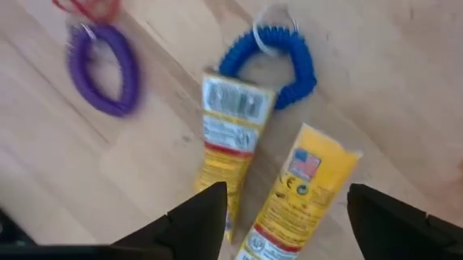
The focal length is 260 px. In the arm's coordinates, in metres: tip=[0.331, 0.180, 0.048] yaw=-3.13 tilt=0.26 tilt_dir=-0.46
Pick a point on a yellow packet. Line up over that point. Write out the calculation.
Yellow packet: at (319, 163)
Spot straight below the gripper: (293, 172)
Gap right in the picture ≈ 0.013 m
Gap up in the picture ≈ 0.005 m
Picture right, in the arm's axes = (cos(yaw), sin(yaw)) = (cos(-3.13), sin(-3.13)) = (-1.000, -0.012)
Picture up, in the arm's axes = (-sin(yaw), cos(yaw)) = (0.012, -1.000)
Move = gap right · picture right + gap up · picture up = 0.013 · (-1.000, -0.012) + 0.005 · (0.012, -1.000) = (-0.013, -0.005) m
New position = tip + move = (0.331, 0.180) + (-0.013, -0.005) = (0.318, 0.175) m
Length of the move = √((-0.013)² + (-0.005)²) = 0.014 m
Lined up already (within 0.02 m)? 0.014 < 0.02, so yes
